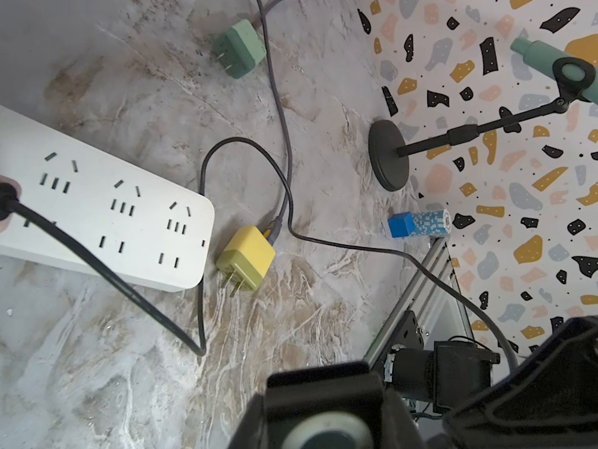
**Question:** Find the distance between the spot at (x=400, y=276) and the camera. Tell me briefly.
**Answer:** From the lens, the spot at (x=400, y=276) is about 61.7cm away.

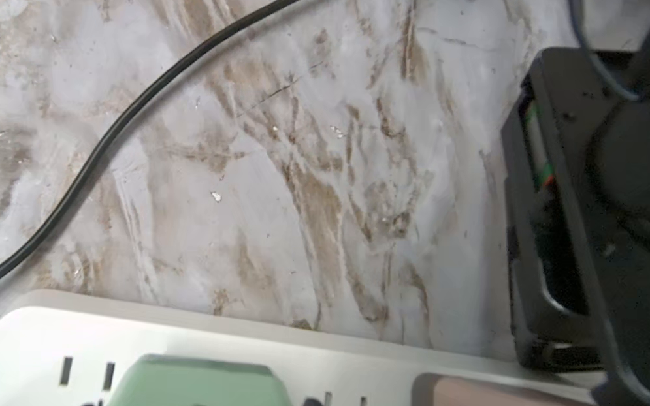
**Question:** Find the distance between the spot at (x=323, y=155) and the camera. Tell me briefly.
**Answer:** From the lens, the spot at (x=323, y=155) is about 19.0cm away.

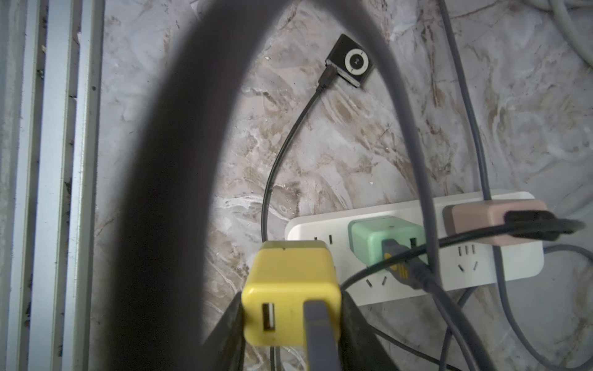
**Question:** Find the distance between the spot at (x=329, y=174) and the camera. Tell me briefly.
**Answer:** From the lens, the spot at (x=329, y=174) is about 20.6cm away.

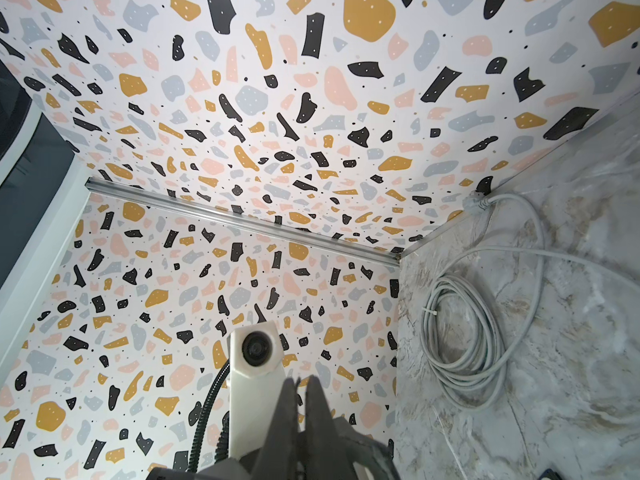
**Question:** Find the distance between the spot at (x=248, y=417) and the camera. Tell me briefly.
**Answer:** From the lens, the spot at (x=248, y=417) is about 17.0cm away.

